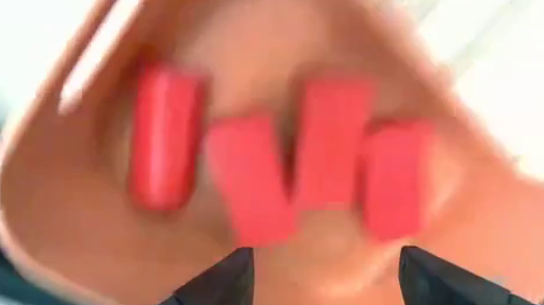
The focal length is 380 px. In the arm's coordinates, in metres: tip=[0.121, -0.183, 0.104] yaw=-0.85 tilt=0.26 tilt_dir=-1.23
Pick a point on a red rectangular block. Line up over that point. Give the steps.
Red rectangular block: pixel (338, 96)
Going straight down, the gripper lands at: (272, 172)
Error right in the image ≈ 0.029 m
Error up in the image ≈ 0.034 m
Image right, in the arm's axes = (cos(yaw), sin(yaw)) = (cos(-0.85), sin(-0.85)) = (0.660, -0.751)
Image up, in the arm's axes = (-sin(yaw), cos(yaw)) = (0.751, 0.660)
Move = error right · image right + error up · image up = 0.029 · (0.660, -0.751) + 0.034 · (0.751, 0.660) = (0.045, 0.001) m
Target = tip + move = (0.121, -0.183) + (0.045, 0.001) = (0.166, -0.182) m
Length of the move = √(0.045² + 0.001²) = 0.045 m
Lined up already (within 0.02 m)? 0.045 ≥ 0.02, so no
